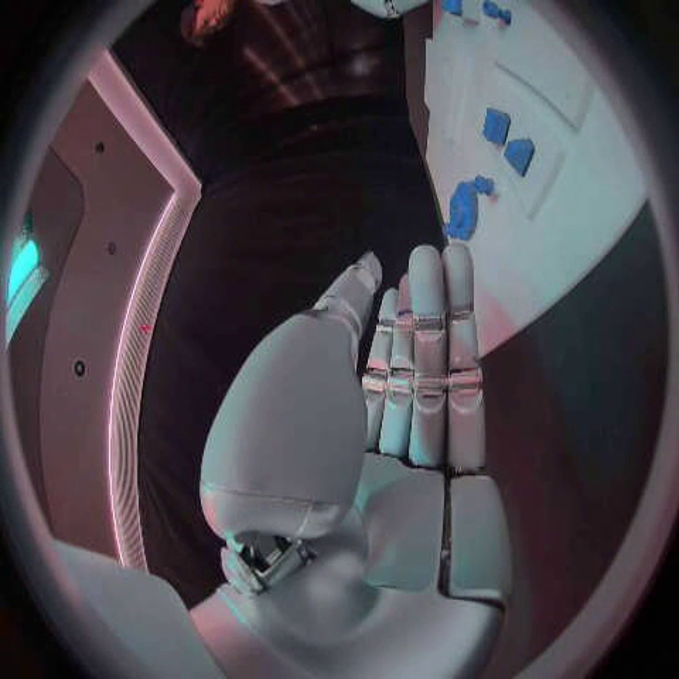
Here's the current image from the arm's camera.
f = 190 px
<question>If you measured straight from the point at (402,221) to the point at (214,382) with a ruler, what would you get in millimetres?</question>
<answer>1009</answer>
<question>If you measured straight from the point at (194,246) to the point at (293,147) with a ruler, what would you get in millimetres?</question>
<answer>917</answer>
<question>If you measured straight from the point at (487,360) to the point at (367,140) with a ruler, what would you get in millimetres?</question>
<answer>1254</answer>
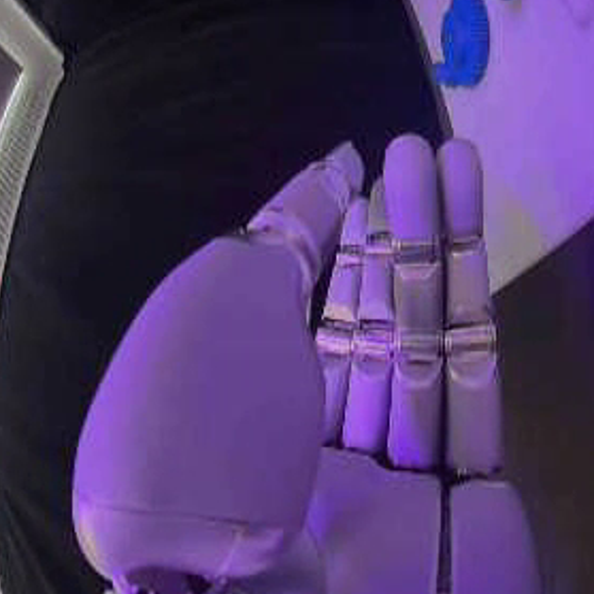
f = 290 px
<question>If you measured straight from the point at (165,13) to the point at (84,224) with a ruler, what would you get in millimetres?</question>
<answer>863</answer>
<question>If you measured straight from the point at (233,58) to the point at (348,79) with a ruler, what would you get in millimetres?</question>
<answer>398</answer>
<question>If you measured straight from the point at (345,105) to the point at (213,99) with a ruler, what would you get in millimetres?</question>
<answer>411</answer>
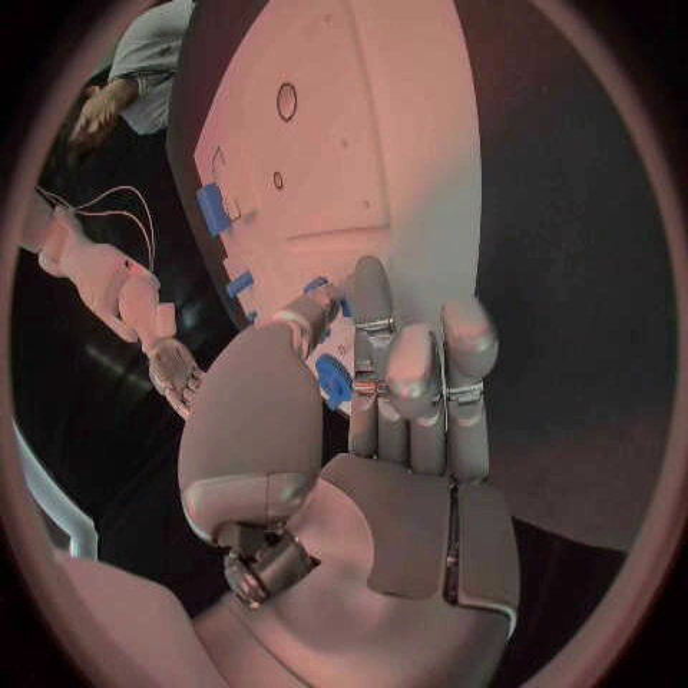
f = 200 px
<question>If you measured straight from the point at (499,207) to the point at (442,165) with a ruler, what would you get in millimetres?</question>
<answer>32</answer>
<question>If you measured straight from the point at (380,192) to the point at (353,208) with a ruler, what would you get in millimetres?</question>
<answer>19</answer>
<question>If you measured straight from the point at (512,397) to the point at (221,281) with a ruler, what would you get in millimetres?</question>
<answer>564</answer>
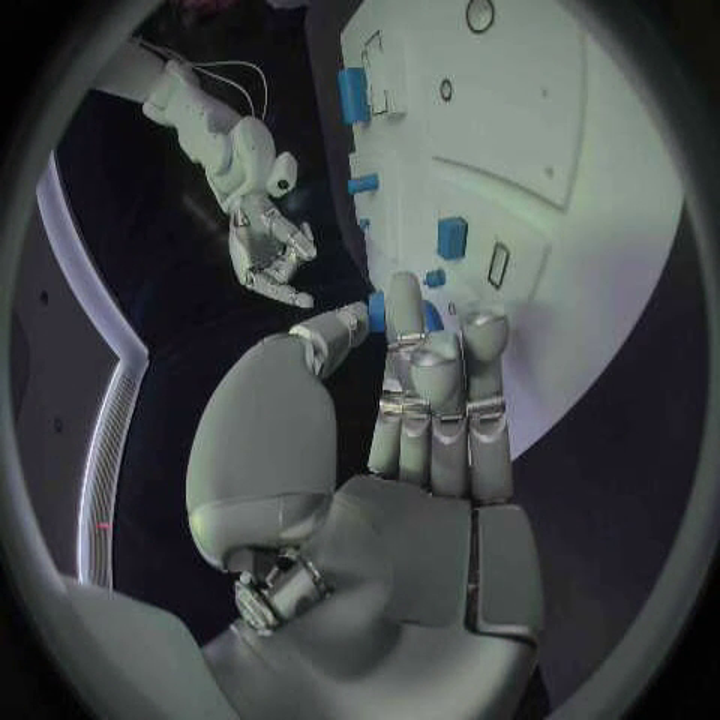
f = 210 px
<question>If you measured straight from the point at (390,245) to the point at (378,246) with a ruler, what would you get in millimetres?</question>
<answer>45</answer>
<question>If you measured straight from the point at (192,390) to the point at (411,182) with a ruler, what would you get in millimetres?</question>
<answer>1212</answer>
<question>If you measured straight from the point at (377,234) to the point at (342,179) with a ruler, what would you get in millimetres?</question>
<answer>222</answer>
